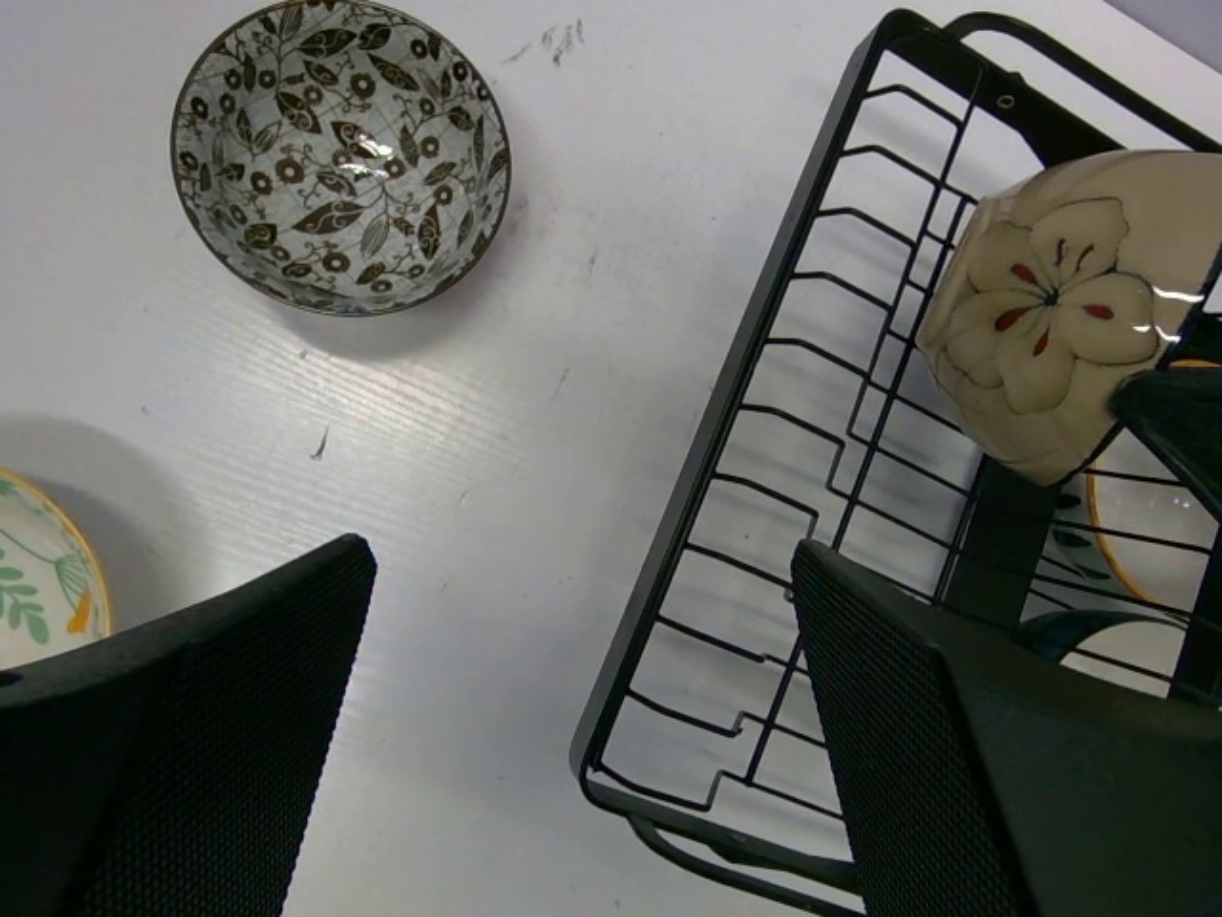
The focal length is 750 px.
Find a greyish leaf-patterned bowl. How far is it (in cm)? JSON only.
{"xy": [340, 153], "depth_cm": 31.1}
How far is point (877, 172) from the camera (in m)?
0.380
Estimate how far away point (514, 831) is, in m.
0.329
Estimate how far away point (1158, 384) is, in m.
0.195
